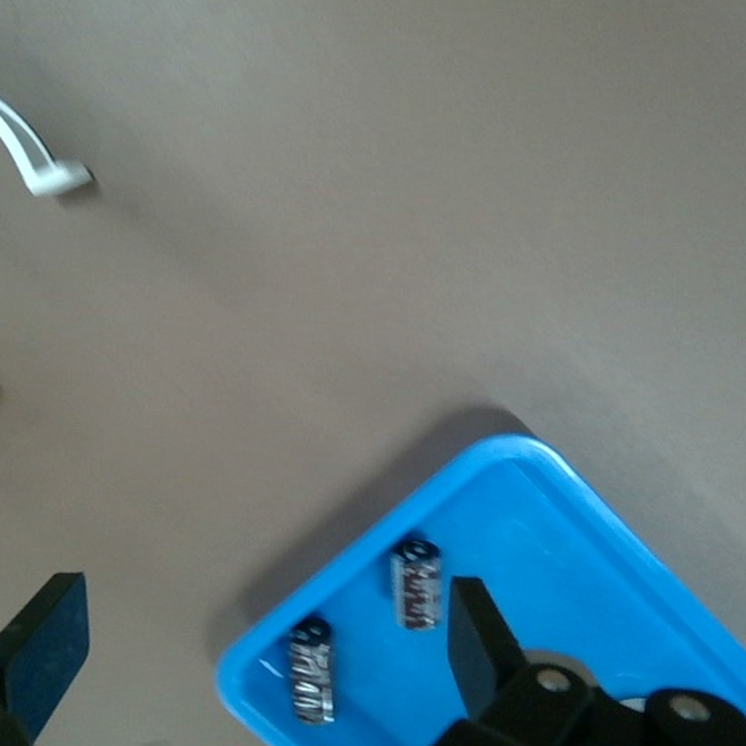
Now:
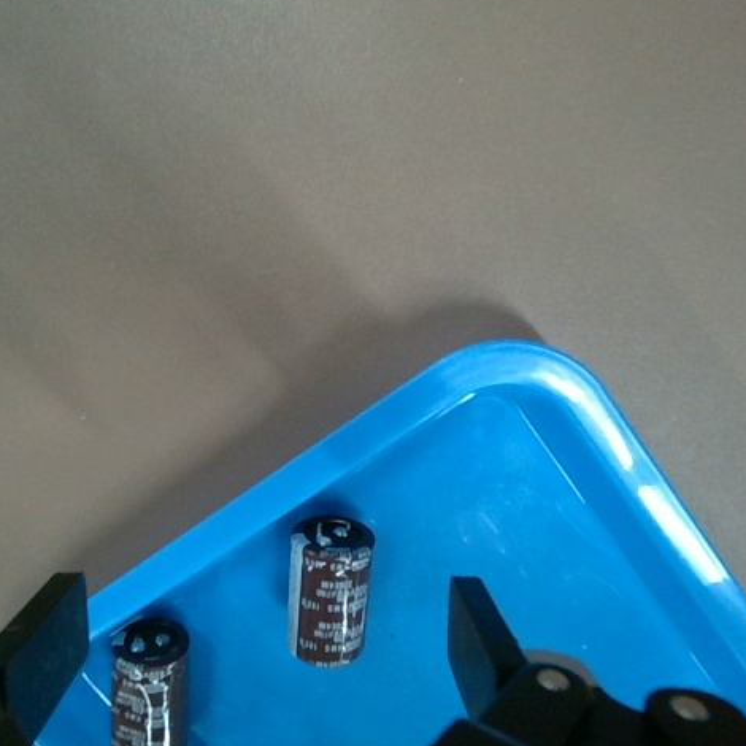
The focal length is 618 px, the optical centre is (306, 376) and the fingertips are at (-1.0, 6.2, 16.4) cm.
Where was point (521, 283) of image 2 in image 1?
[508, 395]
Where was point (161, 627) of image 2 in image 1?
[313, 623]
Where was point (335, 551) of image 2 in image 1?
[418, 561]
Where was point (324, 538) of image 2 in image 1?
[410, 555]
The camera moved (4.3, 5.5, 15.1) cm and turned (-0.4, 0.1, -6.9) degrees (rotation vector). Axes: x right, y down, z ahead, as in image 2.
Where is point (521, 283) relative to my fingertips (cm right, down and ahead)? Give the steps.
Same point in image 1: (508, 395)
Lens distortion: small
With the camera's turn undone = (508, 395) rotated by (0.4, -0.1, 6.9) degrees = (503, 415)
Shift in y = 415 - 283 = 132 px
Pixels from centre = 415 - 376 = 39 px
Depth = (focal length · move down - pixels from centre · move ahead) / shift = (618 · 5.5 - 39 · 15.1) / 132 = (3399 - 588.9) / 132 = 2810.1 / 132 = 21.3 cm
Right of the camera = (x - centre x) · depth / focal length = (521 - 306) · 21.3 / 618 = 7.4 cm
Down from the camera = (y - centre y) · depth / focal length = (283 - 376) · 21.3 / 618 = -3.2 cm
From the fingertips = (right, down, depth) - fingertips = (7.4, -3.2, 21.3) - (-1.0, 6.2, 16.4) = (8.4, -9.4, 4.9) cm
If I closed now, would that point be between the fingertips? no
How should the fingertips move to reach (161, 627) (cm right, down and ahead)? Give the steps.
Same point in image 1: (313, 623)
Lens distortion: small
With the camera's turn undone = (313, 623) rotated by (0.4, -0.1, 6.9) degrees = (283, 617)
Shift in x = 283 - 161 = 122 px
Pixels from centre = 283 - 306 = -23 px
Depth = (focal length · move right - pixels from centre · move ahead) / shift = (618 · 4.3 - (-23) · 15.1) / 122 = (2657.4 - (-347.3)) / 122 = 3004.7 / 122 = 24.6 cm
Right of the camera = (x - centre x) · depth / focal length = (161 - 306) · 24.6 / 618 = -5.8 cm
Down from the camera = (y - centre y) · depth / focal length = (627 - 376) · 24.6 / 618 = 10.0 cm
From the fingertips = (right, down, depth) - fingertips = (-5.8, 10.0, 24.6) - (-1.0, 6.2, 16.4) = (-4.8, 3.8, 8.2) cm
If I closed now, would that point be between the fingertips? no
